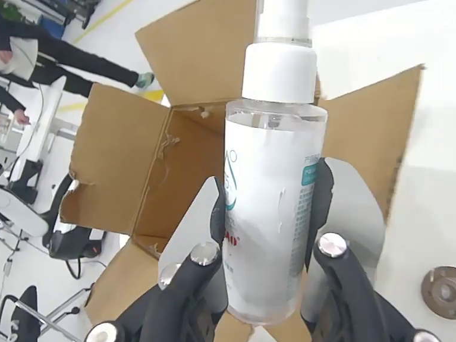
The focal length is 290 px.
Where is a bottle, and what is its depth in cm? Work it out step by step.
Location: (274, 128)
Edges: (225, 134), (323, 140)
Size in pixels = √((323 - 225)² + (140 - 134)²) = 98 px
Real size ≈ 3.6 cm
Depth = focal length × real size / size in pixels = 290 × 3.6 / 98 = 10.7 cm
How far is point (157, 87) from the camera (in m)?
2.346
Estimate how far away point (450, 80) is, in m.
0.355
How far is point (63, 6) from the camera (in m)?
4.778
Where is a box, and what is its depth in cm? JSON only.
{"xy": [140, 161], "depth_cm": 47.8}
